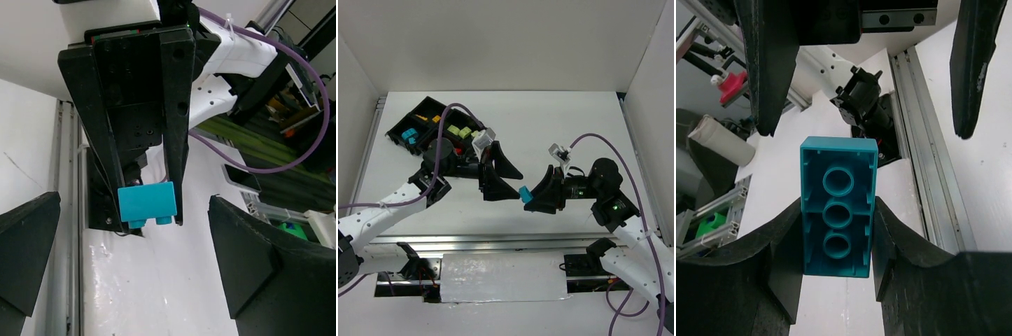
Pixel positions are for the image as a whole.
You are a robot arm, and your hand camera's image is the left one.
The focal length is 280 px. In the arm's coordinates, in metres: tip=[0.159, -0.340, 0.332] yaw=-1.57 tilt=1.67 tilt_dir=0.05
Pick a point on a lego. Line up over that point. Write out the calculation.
Lego: at (145, 204)
Where the gripper would land: (126, 208)
Gap right in the picture: about 0.010 m
Gap up in the picture: about 0.003 m
Picture right, in the arm's axes = (cos(yaw), sin(yaw)) = (cos(-1.57), sin(-1.57)) = (0.001, -1.000)
Picture up, in the arm's axes = (-sin(yaw), cos(yaw)) = (1.000, 0.001)
Move = gap right * picture right + gap up * picture up = 0.010 * (0.001, -1.000) + 0.003 * (1.000, 0.001) = (0.003, -0.010) m
Target = tip + move = (0.159, -0.340) + (0.003, -0.010) = (0.162, -0.350) m
Distance to move = sqrt(0.003^2 + (-0.010)^2) = 0.010 m
Lined up to begin with (within 0.02 m)? 0.010 < 0.02, so yes
